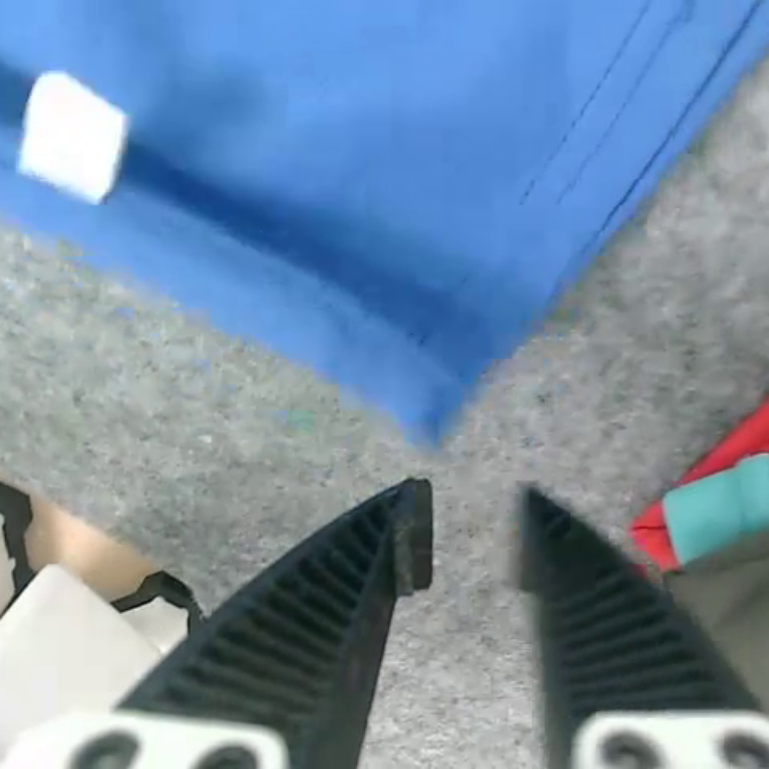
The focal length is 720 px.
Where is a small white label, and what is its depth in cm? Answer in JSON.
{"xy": [74, 132], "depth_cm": 14.8}
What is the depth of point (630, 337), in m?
0.18
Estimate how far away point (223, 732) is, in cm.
7.2
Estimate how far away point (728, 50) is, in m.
0.15
